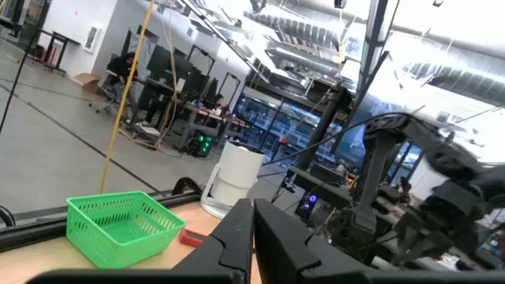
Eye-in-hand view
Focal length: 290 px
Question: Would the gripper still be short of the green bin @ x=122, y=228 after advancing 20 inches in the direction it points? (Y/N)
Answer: N

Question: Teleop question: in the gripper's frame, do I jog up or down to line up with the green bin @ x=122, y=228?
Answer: Down

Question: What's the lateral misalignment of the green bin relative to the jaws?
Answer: Left: 7.0 inches

